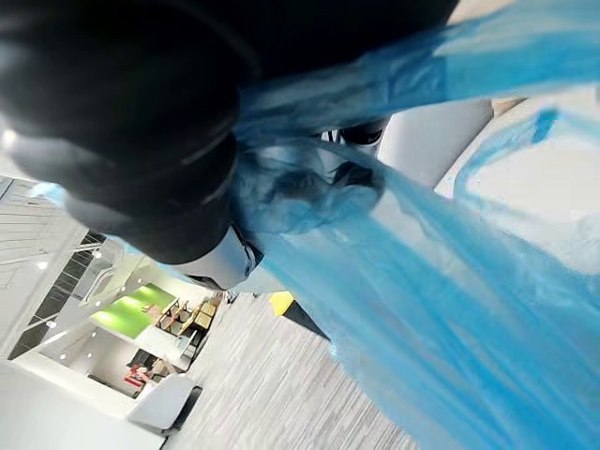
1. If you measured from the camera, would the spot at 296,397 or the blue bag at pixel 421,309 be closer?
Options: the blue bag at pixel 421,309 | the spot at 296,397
the blue bag at pixel 421,309
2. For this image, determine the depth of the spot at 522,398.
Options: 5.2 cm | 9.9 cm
9.9 cm
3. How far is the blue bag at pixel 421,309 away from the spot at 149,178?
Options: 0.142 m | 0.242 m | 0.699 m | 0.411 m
0.142 m
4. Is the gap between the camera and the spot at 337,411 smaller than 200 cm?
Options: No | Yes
Yes
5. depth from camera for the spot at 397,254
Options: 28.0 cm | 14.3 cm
14.3 cm
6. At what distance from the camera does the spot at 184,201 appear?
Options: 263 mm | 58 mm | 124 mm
58 mm
